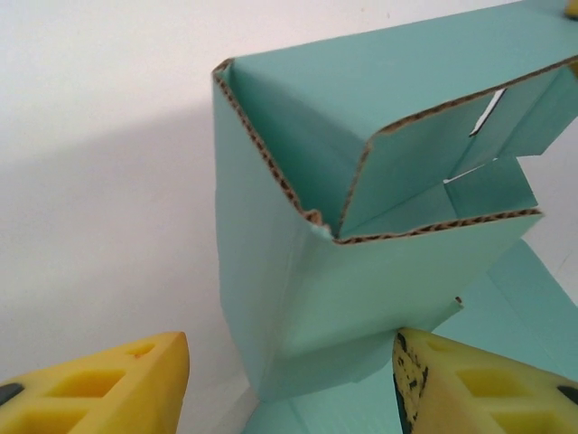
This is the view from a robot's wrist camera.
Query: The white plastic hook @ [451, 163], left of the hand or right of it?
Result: Not in this picture
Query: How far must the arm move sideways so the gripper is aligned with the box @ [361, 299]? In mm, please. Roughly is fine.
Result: 14 right
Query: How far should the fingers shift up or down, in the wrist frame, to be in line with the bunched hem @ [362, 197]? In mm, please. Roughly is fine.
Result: No bunched hem visible
